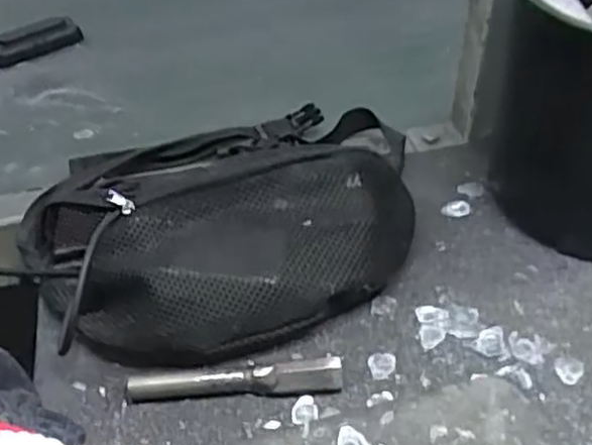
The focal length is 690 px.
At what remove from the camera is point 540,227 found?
1.792 feet

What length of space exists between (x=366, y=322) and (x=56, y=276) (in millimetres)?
228

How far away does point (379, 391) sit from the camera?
444mm

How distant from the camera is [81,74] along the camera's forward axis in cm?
83.0

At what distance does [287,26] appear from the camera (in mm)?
981

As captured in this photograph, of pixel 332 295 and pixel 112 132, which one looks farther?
pixel 112 132

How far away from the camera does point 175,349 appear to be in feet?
1.457

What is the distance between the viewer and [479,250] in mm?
541

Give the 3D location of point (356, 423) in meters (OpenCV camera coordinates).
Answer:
(0.033, 0.112, 0.390)

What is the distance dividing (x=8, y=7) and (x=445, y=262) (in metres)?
1.045

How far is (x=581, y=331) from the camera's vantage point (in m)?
0.476

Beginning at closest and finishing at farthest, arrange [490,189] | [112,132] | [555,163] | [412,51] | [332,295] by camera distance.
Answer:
[332,295], [555,163], [490,189], [112,132], [412,51]

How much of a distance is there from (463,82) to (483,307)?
23.6 cm

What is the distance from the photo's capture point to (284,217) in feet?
1.592

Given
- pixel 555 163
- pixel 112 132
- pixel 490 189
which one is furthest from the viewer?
pixel 112 132

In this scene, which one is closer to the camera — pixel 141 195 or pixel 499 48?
pixel 141 195

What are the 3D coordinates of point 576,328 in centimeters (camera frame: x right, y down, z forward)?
(18.3, 7.0, 47.7)

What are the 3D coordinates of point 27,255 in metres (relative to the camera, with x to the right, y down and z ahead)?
(-0.204, 0.025, 0.512)

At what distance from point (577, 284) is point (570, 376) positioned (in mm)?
83

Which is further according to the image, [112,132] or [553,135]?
[112,132]

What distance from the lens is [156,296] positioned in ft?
1.462

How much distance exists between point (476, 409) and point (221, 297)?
0.545ft

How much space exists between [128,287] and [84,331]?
0.045m
